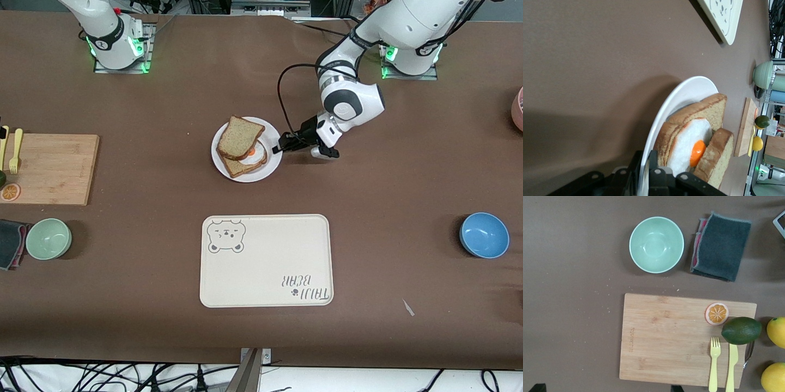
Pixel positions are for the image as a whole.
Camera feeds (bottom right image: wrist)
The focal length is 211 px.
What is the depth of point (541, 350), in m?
0.59
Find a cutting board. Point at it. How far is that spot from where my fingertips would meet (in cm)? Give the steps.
Where the fingertips would meet: pixel (610, 390), depth ≈ 16.4 cm
Cutting board: pixel (677, 340), depth ≈ 54.5 cm
Forward = object depth − fingertip depth = 54.5 − 16.4 = 38.1 cm
Right of the fingertips ≈ 14.9 cm
Down from the fingertips ≈ 0.9 cm
Straight-line distance = √(forward² + right² + down²) = √(38.1² + 14.9² + 0.9²) = 40.9 cm
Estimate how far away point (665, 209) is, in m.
0.49
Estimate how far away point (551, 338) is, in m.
0.58
